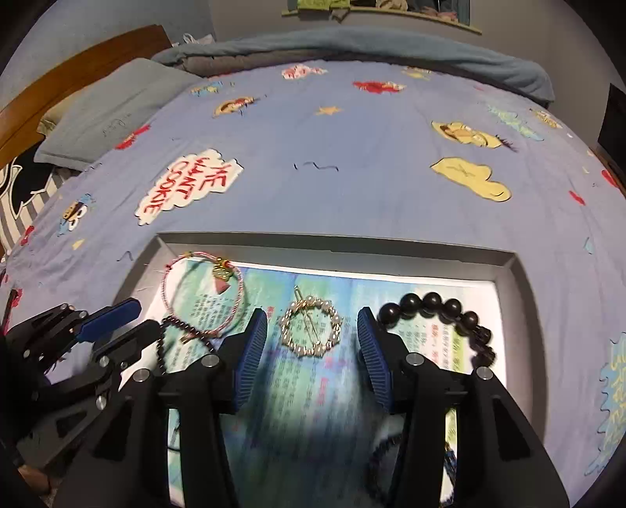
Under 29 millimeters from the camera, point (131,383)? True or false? false
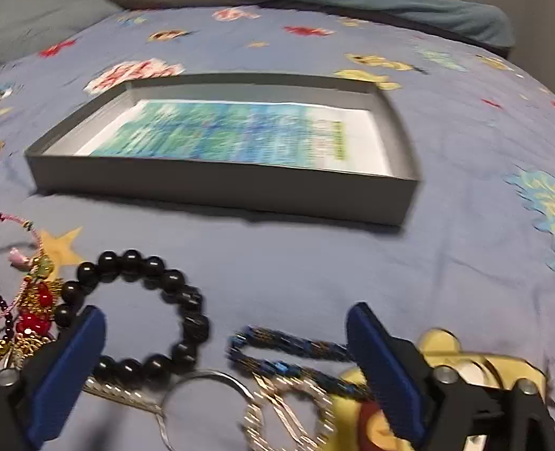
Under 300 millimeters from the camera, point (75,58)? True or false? false
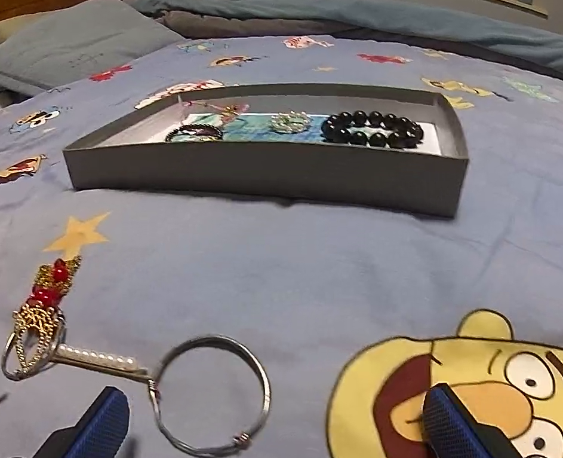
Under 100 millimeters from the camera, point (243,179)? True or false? false
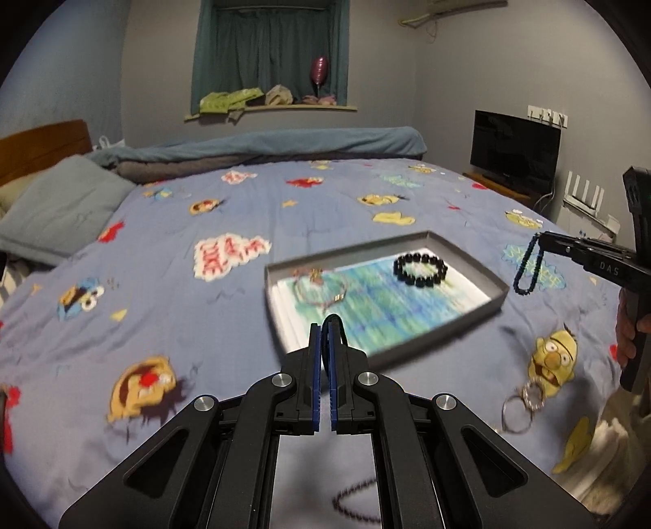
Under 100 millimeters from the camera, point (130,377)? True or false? false
